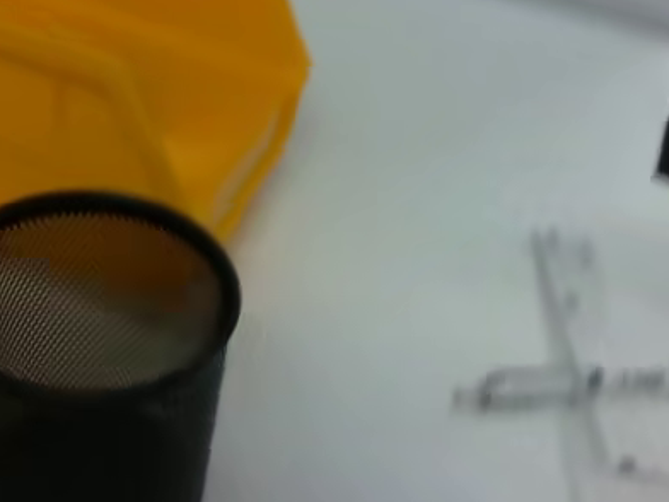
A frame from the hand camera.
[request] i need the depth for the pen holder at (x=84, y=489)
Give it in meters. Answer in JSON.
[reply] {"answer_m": 0.276}
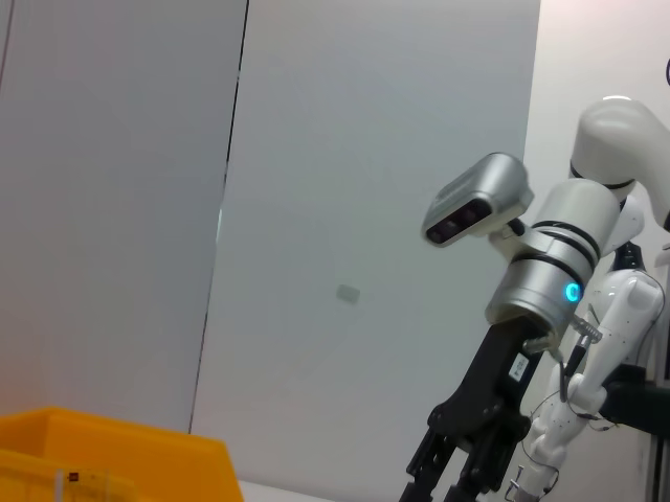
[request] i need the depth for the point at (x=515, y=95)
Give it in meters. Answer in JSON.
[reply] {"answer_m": 0.811}
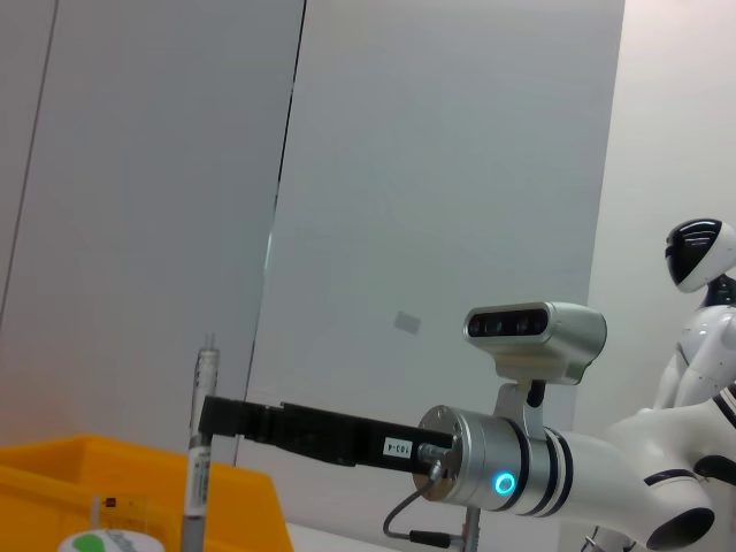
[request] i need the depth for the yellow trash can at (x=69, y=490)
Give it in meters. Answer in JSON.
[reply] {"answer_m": 0.469}
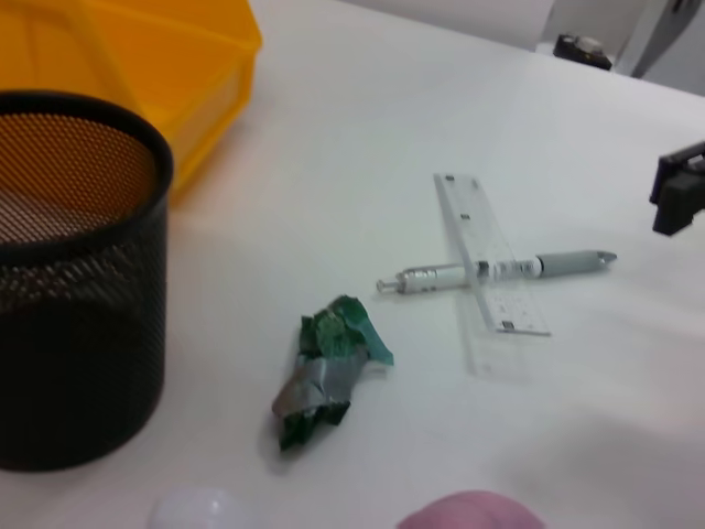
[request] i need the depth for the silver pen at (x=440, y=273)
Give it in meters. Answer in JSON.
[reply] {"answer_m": 0.343}
